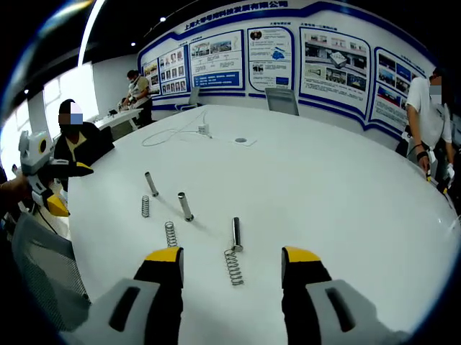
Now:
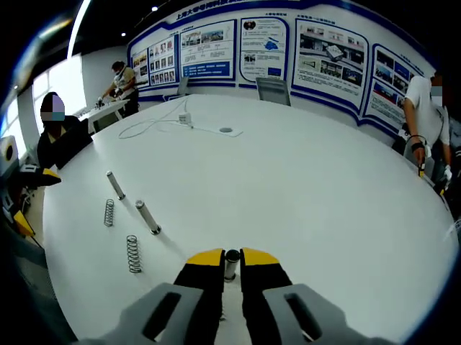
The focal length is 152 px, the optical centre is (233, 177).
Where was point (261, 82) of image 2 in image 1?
[270, 91]
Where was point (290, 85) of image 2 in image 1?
[298, 93]
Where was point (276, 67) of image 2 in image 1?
[283, 76]
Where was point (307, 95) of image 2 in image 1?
[314, 102]
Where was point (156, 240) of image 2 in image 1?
[190, 225]
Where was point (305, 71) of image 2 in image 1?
[311, 79]
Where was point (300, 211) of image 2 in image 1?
[302, 204]
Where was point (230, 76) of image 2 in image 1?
[240, 86]
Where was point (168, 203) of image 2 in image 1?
[198, 198]
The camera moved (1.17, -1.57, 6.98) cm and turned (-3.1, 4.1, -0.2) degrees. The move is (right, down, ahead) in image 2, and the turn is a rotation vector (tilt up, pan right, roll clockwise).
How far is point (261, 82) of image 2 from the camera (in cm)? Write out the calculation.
Same point in image 1: (270, 91)
Lens distortion: too large to triangulate
Depth ≈ 116.5 cm
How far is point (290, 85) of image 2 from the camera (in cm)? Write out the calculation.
Same point in image 1: (298, 93)
Lens distortion: too large to triangulate
Depth ≈ 162.2 cm
